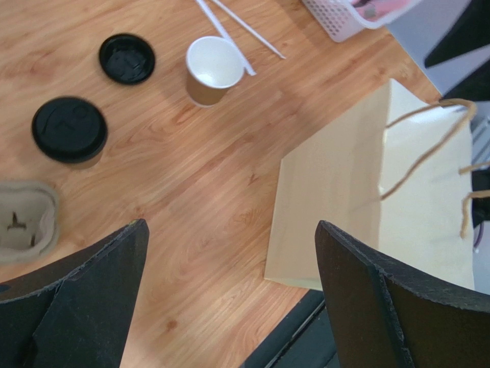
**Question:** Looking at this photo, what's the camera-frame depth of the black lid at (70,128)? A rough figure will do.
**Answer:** 0.41 metres

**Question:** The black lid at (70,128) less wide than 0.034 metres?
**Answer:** Nope

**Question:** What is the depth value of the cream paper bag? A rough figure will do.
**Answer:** 0.37 metres

